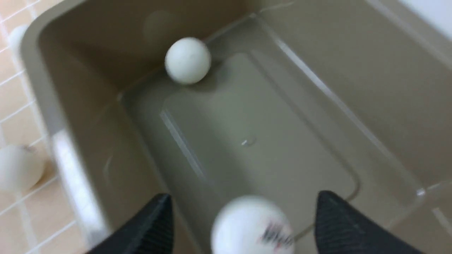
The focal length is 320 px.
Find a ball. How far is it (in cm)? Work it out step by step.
Location: (187, 58)
Edge pixels: (169, 75), (206, 47)
Apparent size = sqrt((206 - 169)^2 + (75 - 47)^2) = 46 px
Physical size: about 4.4 cm
Distance from the camera = focal length * physical size / apparent size = 320 * 4.4 / 46 = 30.6 cm
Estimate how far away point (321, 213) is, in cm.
10.9
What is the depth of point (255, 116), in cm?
28.2
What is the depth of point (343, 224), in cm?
9.1
